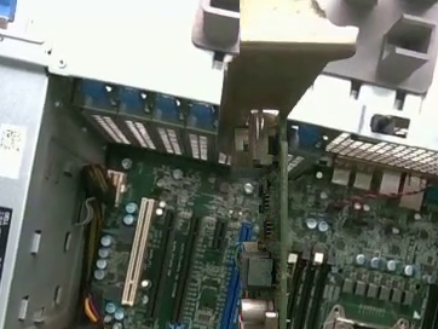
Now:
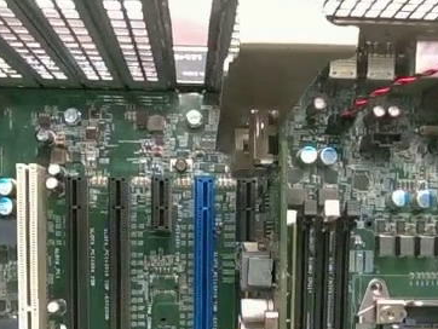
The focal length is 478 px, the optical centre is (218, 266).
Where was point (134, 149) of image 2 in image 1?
[210, 200]
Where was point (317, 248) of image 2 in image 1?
[306, 279]
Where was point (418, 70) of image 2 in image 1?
[381, 190]
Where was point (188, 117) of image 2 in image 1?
[244, 187]
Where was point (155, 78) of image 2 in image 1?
[231, 164]
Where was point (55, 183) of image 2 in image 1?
[161, 212]
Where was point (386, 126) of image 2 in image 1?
[362, 214]
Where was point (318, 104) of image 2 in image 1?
[323, 196]
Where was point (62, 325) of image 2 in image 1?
[145, 295]
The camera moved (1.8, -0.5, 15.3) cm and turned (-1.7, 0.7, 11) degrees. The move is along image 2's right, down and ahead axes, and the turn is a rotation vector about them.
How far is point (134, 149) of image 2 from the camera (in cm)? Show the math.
In image 1: (210, 200)
Lens distortion: small
With the camera's turn undone = (210, 200) rotated by (1.7, -0.7, -11) degrees = (190, 189)
Disparity in x = 190 − 134 = 56 px
Pixels from centre = 190 − 218 = -28 px
Depth = (focal length × move right − pixels from centre × move ahead) ÷ disparity = (478 × 1.8 − (-28) × 15.3) ÷ 56 = (860.4 − (-428.4)) ÷ 56 = 1288.8 ÷ 56 = 23.0 cm
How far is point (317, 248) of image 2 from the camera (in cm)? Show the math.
In image 1: (306, 279)
Lens distortion: small
With the camera's turn undone = (306, 279) rotated by (1.7, -0.7, -11) degrees = (300, 248)
Disparity in x = 300 − 317 = -17 px
Pixels from centre = 300 − 218 = 82 px
Depth = (focal length × move right − pixels from centre × move ahead) ÷ disparity = (478 × 1.8 − 82 × 15.3) ÷ (-17) = (860.4 − 1254.6) ÷ (-17) = -394.2 ÷ (-17) = 23.2 cm
